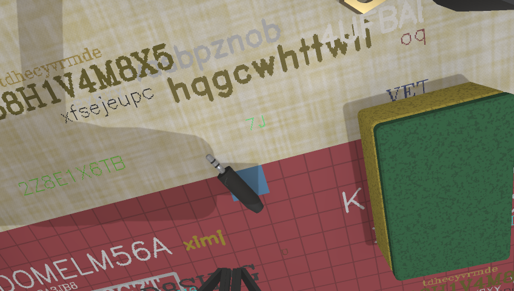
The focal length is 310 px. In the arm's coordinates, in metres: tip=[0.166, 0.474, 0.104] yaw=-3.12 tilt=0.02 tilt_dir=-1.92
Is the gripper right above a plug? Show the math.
Plug: pixel (237, 186)
Spot straight below the gripper: (239, 193)
Offset right in the image ~ -0.001 m
Offset up in the image ~ 0.005 m
Image right, in the arm's axes = (cos(yaw), sin(yaw)) = (cos(-3.12), sin(-3.12)) = (-1.000, -0.022)
Image up, in the arm's axes = (-sin(yaw), cos(yaw)) = (0.022, -1.000)
Move = offset right * image right + offset up * image up = -0.001 * (-1.000, -0.022) + 0.005 * (0.022, -1.000) = (0.001, -0.005) m
New position = tip + move = (0.166, 0.474) + (0.001, -0.005) = (0.167, 0.469) m
Distance to move = sqrt(0.001**2 + (-0.005)**2) = 0.005 m
Lined up (within 0.02 m)? 0.005 < 0.02, so yes
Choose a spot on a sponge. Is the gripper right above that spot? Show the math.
Sponge: pixel (440, 178)
Spot straight below the gripper: (239, 193)
Offset right in the image ~ 0.102 m
Offset up in the image ~ 0.022 m
Image right, in the arm's axes = (cos(yaw), sin(yaw)) = (cos(-3.12), sin(-3.12)) = (-1.000, -0.022)
Image up, in the arm's axes = (-sin(yaw), cos(yaw)) = (0.022, -1.000)
Move = offset right * image right + offset up * image up = 0.102 * (-1.000, -0.022) + 0.022 * (0.022, -1.000) = (-0.102, -0.024) m
New position = tip + move = (0.166, 0.474) + (-0.102, -0.024) = (0.064, 0.450) m
Distance to move = sqrt((-0.102)**2 + (-0.024)**2) = 0.105 m
Lined up (within 0.02 m)? 0.105 >= 0.02, so no
